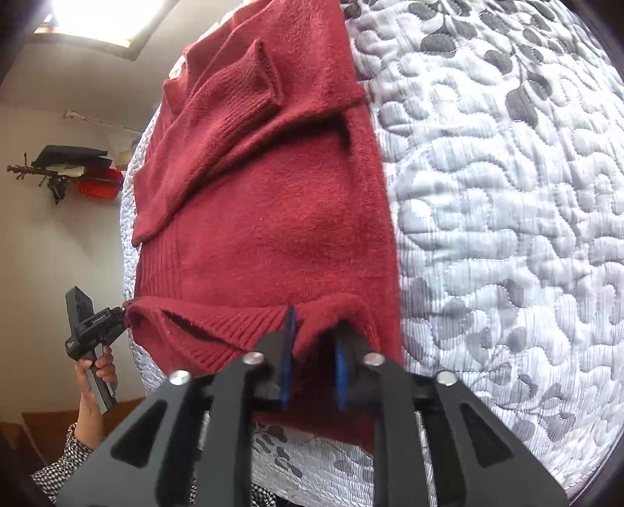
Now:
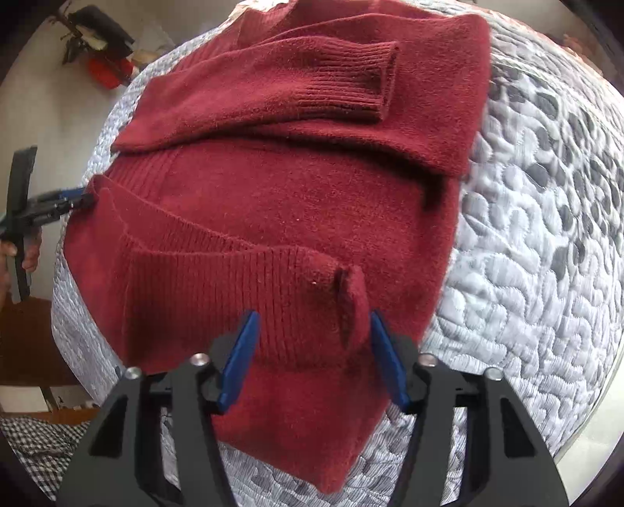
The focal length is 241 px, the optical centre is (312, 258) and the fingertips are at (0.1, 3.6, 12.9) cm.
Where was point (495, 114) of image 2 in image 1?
[364, 27]
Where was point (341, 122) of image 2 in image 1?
[257, 128]
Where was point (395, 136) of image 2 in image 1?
[291, 110]
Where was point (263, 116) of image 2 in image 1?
[208, 160]
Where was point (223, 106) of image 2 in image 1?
[184, 169]
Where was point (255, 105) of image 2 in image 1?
[200, 155]
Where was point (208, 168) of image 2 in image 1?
[197, 220]
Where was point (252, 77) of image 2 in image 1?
[192, 135]
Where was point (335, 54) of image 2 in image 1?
[229, 80]
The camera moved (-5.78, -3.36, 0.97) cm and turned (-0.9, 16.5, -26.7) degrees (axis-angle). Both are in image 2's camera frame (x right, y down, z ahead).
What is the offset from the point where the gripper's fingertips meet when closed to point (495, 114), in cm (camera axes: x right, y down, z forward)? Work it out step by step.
Match in image 1: (364, 27)
Lens distortion: too large to triangulate
Depth: about 11.4 cm
Right of the camera: about 13.5 cm
Down from the camera: about -10.6 cm
Offset = (right, down, depth) - fingertips = (13.5, -10.6, 11.4) - (0.1, 3.6, 12.9) = (13.4, -14.2, -1.5) cm
If I closed now, would that point be between the fingertips? no
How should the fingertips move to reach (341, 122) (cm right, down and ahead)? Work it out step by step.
Match in image 1: (257, 128)
Lens distortion: significant, but it mostly cancels in the depth
Without the rotation = (257, 128) rotated by (0.9, -16.5, 26.7) degrees = (253, 85)
Disparity in x = 253 - 341 = -88 px
Pixels from centre = 253 - 312 = -59 px
Depth = (focal length * move right - pixels from centre * move ahead) / disparity = (241 * (-5.78) - (-59) * 0.97) / (-88) = (-1392.98 - (-57.23)) / (-88) = -1335.75 / (-88) = 15.2 cm
Right of the camera: about 2.1 cm
Down from the camera: about -9.7 cm
Offset = (right, down, depth) - fingertips = (2.1, -9.7, 15.2) - (0.1, 3.6, 12.9) = (2.0, -13.3, 2.3) cm
If I closed now, would that point be between the fingertips? no
